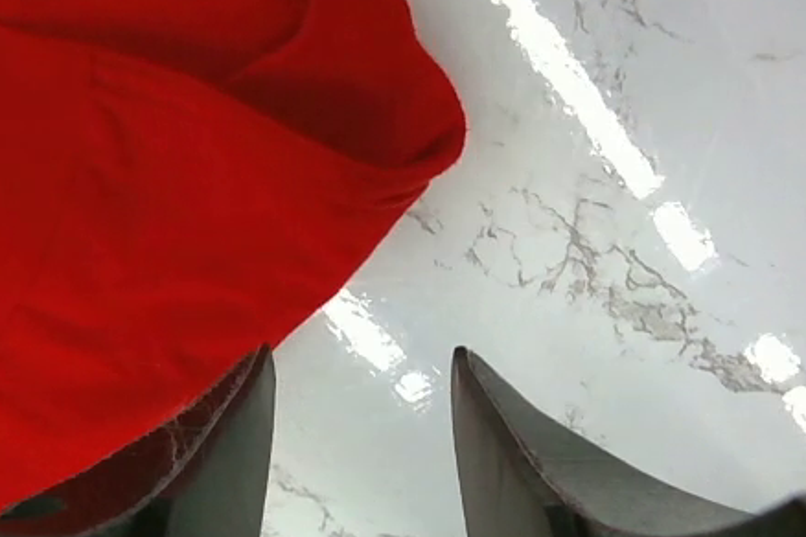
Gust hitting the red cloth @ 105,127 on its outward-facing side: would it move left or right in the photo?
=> right
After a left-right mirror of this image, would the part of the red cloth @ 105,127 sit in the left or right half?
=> right
